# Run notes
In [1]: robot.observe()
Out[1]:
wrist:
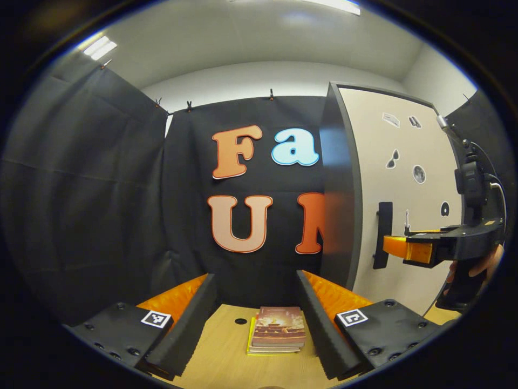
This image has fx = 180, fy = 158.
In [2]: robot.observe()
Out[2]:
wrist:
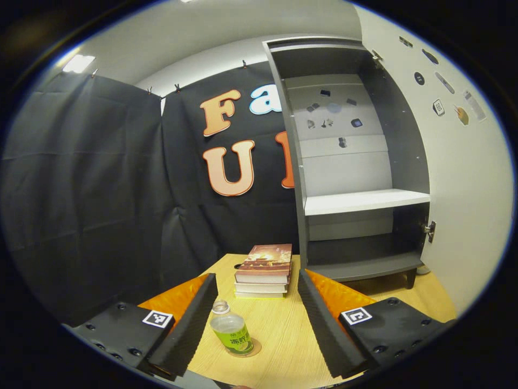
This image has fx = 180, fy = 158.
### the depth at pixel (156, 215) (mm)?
784 mm

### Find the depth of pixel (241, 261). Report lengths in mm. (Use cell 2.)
798 mm

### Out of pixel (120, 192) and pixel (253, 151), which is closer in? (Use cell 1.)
Pixel (120, 192)

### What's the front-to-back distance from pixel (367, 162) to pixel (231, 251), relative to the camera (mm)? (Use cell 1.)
478 mm

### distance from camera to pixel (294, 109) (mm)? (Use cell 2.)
617 mm

